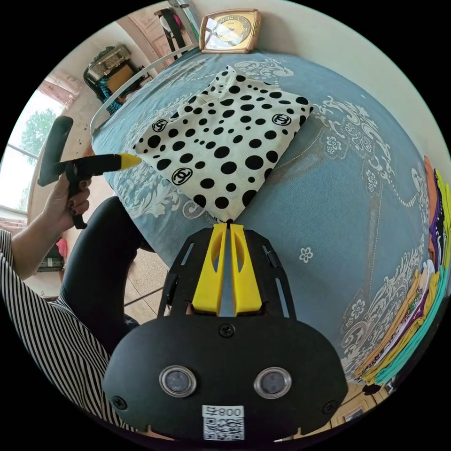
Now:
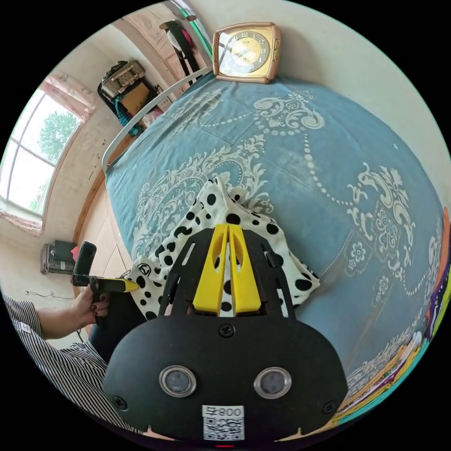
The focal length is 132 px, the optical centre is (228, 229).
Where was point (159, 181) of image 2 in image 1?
[147, 118]
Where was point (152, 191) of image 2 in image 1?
[140, 127]
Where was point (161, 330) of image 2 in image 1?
on the gripper
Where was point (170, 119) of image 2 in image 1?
[158, 82]
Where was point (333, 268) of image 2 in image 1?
[313, 151]
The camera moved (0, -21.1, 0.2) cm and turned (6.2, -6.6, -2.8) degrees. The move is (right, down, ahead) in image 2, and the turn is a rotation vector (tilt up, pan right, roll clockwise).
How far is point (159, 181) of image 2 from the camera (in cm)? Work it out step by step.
Same point in image 1: (147, 118)
Lens distortion: too large to triangulate
Depth ≈ 39.1 cm
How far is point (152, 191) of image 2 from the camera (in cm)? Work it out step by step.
Same point in image 1: (140, 127)
Lens distortion: too large to triangulate
Depth ≈ 38.8 cm
